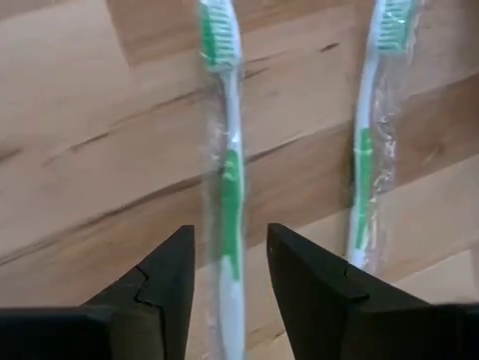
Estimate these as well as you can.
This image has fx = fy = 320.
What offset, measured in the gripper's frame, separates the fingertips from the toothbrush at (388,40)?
You'd move 0.079 m to the right, 0.064 m up and 0.075 m forward.
